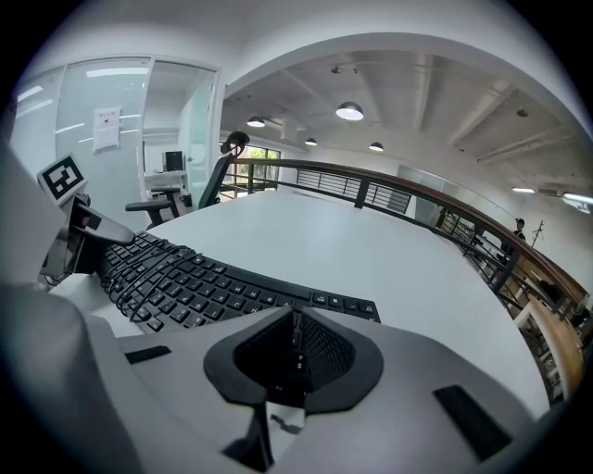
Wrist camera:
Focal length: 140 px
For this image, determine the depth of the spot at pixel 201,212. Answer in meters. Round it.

0.38

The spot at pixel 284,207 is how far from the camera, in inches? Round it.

21

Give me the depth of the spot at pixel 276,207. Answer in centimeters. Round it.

52

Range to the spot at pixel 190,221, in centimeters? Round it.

32

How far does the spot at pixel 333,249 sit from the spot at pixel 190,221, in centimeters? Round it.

37

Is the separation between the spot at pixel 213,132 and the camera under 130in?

Yes

